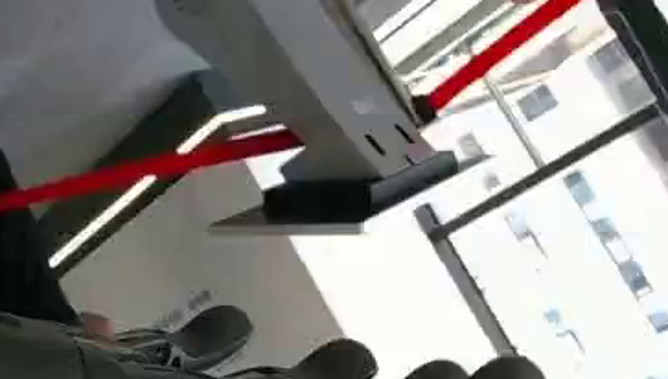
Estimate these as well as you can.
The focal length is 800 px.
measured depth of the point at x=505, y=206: 388 cm.
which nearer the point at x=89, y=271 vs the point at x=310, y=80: The point at x=310, y=80.
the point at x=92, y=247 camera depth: 395 cm.
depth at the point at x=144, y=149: 359 cm.
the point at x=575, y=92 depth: 363 cm.
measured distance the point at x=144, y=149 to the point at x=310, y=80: 241 cm.
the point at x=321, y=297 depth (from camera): 319 cm.
